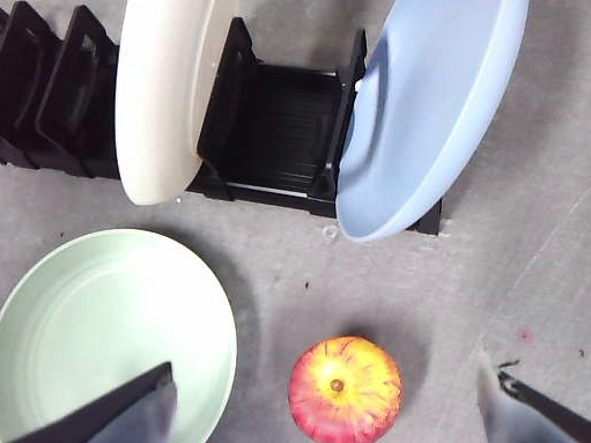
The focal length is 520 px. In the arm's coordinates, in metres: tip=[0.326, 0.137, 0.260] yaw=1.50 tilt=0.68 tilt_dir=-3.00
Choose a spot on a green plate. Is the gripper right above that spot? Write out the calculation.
Green plate: pixel (122, 301)
Spot straight below the gripper: (378, 409)
Error right in the image ≈ -0.206 m
Error up in the image ≈ 0.085 m
Image right, in the arm's axes = (cos(yaw), sin(yaw)) = (cos(1.50), sin(1.50)) = (0.071, 0.997)
Image up, in the arm's axes = (-sin(yaw), cos(yaw)) = (-0.997, 0.071)
Move = error right * image right + error up * image up = -0.206 * (0.071, 0.997) + 0.085 * (-0.997, 0.071) = (-0.099, -0.199) m
New position = tip + move = (0.326, 0.137) + (-0.099, -0.199) = (0.227, -0.062) m
Distance to move = sqrt((-0.099)^2 + (-0.199)^2) = 0.222 m
Lined up (within 0.02 m)? 0.222 >= 0.02, so no
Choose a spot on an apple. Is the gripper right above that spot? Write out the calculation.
Apple: pixel (346, 381)
Spot straight below the gripper: (378, 409)
Error right in the image ≈ -0.019 m
Error up in the image ≈ 0.016 m
Image right, in the arm's axes = (cos(yaw), sin(yaw)) = (cos(1.50), sin(1.50)) = (0.071, 0.997)
Image up, in the arm's axes = (-sin(yaw), cos(yaw)) = (-0.997, 0.071)
Move = error right * image right + error up * image up = -0.019 * (0.071, 0.997) + 0.016 * (-0.997, 0.071) = (-0.017, -0.018) m
New position = tip + move = (0.326, 0.137) + (-0.017, -0.018) = (0.309, 0.119) m
Distance to move = sqrt((-0.017)^2 + (-0.018)^2) = 0.025 m
Lined up (within 0.02 m)? 0.025 >= 0.02, so no
